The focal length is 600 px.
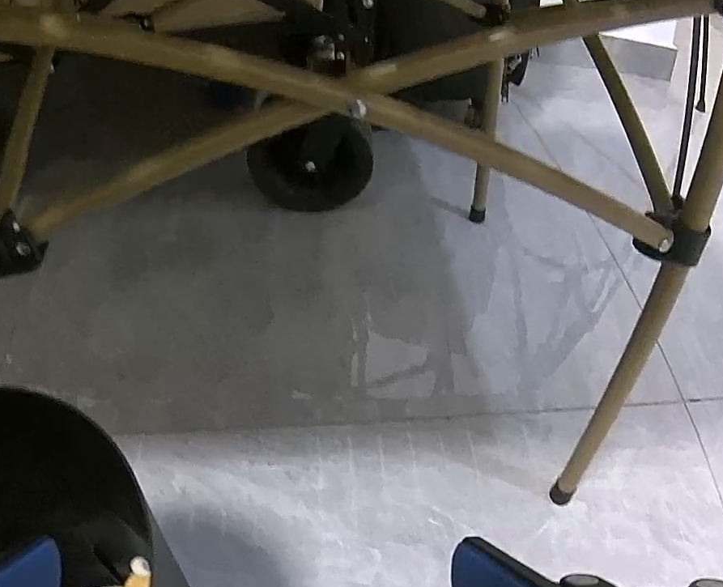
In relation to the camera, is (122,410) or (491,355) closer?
(122,410)

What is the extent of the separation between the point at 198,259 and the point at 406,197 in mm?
308

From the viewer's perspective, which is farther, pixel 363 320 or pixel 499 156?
pixel 363 320

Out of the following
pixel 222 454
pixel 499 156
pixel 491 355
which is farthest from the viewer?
pixel 491 355

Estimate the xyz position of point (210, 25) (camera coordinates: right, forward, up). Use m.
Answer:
(-0.174, 0.691, 0.345)

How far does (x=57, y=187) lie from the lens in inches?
35.19

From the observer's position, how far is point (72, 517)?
352 mm

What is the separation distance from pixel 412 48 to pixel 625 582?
0.69 meters

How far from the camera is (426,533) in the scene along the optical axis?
1.658 ft

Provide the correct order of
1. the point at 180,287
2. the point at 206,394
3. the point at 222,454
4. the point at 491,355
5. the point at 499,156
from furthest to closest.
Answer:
the point at 180,287 > the point at 491,355 > the point at 206,394 > the point at 222,454 > the point at 499,156

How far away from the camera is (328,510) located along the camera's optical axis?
0.52 meters

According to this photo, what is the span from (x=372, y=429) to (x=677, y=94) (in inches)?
48.30

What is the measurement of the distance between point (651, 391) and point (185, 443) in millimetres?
520

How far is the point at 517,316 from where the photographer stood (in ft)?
2.32

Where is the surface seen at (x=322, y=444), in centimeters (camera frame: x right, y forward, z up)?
(-3.7, 57.0, -14.5)

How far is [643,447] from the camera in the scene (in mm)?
580

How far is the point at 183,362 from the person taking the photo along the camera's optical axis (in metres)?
0.64

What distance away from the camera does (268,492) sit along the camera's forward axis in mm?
528

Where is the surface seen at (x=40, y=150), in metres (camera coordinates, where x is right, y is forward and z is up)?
(-0.578, 0.989, 0.290)

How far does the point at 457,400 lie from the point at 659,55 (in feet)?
3.96

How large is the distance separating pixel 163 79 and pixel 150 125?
0.662ft

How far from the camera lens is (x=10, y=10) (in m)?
0.20

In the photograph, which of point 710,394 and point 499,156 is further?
point 710,394
